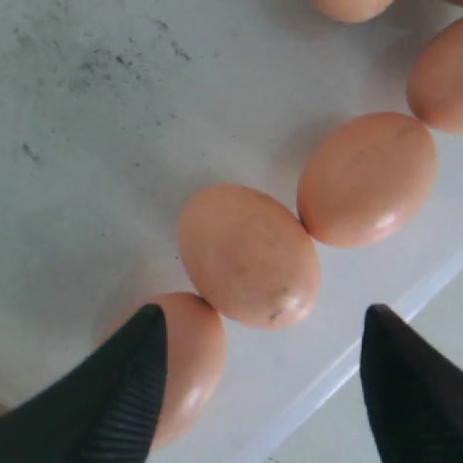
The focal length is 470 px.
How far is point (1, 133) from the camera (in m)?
0.165
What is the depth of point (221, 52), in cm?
17.9
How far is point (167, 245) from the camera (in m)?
0.185
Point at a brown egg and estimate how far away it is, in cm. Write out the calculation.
Position in the image: (367, 178)
Edge pixels: (312, 234), (421, 125)
Apparent span = sqrt((421 - 312)**2 + (234 - 125)**2) = 154 px
Real span ~ 5.6 cm
Distance from the camera = focal length * real span / apparent span = 470 * 5.6 / 154 = 17.1 cm
